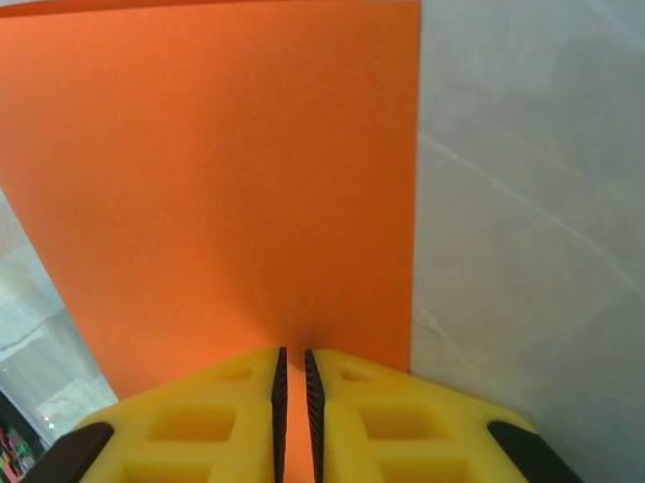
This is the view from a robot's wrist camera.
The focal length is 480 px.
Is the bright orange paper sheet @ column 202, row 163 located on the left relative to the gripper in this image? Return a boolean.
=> True
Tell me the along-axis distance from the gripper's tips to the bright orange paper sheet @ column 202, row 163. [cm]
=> 0.6
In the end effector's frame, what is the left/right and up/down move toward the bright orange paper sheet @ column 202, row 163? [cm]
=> left 1.6, then up 4.1
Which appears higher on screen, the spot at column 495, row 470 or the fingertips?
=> The fingertips
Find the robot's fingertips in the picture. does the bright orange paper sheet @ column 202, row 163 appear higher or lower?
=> Higher
